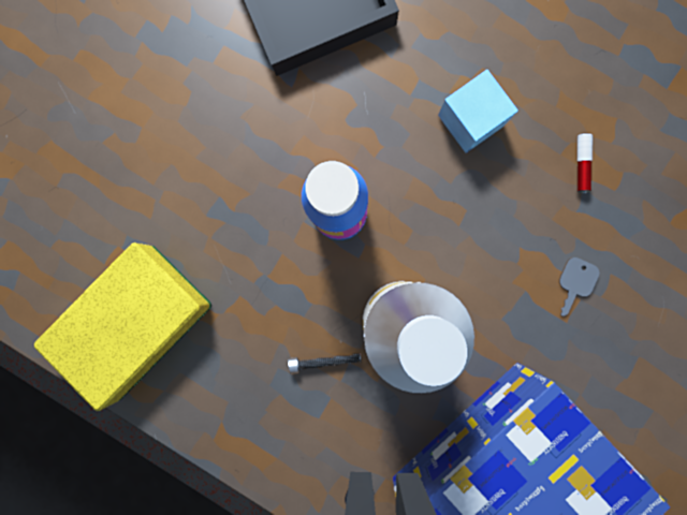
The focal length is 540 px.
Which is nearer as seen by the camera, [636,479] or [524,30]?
[636,479]

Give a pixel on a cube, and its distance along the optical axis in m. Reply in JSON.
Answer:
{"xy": [477, 111], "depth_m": 0.394}

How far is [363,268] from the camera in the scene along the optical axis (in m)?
0.43

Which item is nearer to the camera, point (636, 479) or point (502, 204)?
point (636, 479)

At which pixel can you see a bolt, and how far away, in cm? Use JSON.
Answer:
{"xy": [315, 363], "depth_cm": 41.9}

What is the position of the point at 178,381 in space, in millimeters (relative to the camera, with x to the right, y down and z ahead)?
(-131, 99, 431)

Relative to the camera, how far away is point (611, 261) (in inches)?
16.70

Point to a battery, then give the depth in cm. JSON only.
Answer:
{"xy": [584, 163], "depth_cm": 41.8}

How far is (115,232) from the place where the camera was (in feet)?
1.43

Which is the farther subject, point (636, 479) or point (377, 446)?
point (377, 446)

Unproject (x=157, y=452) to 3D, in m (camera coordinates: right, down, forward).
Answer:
(-0.366, 0.383, 1.065)

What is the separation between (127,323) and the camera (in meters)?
0.40

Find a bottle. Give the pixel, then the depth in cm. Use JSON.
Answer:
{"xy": [421, 340], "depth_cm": 24.1}

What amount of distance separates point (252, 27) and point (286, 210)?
153 mm

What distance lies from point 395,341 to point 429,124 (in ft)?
0.74

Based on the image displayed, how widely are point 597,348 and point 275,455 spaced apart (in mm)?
266

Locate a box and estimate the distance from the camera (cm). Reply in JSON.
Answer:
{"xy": [529, 458], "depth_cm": 34.0}

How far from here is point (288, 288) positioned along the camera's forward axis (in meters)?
0.43

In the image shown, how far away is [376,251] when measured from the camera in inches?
16.93

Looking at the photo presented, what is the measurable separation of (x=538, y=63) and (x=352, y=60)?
148 millimetres

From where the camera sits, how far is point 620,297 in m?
0.42

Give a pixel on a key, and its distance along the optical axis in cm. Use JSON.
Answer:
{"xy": [576, 280], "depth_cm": 42.1}

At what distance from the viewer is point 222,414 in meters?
0.43
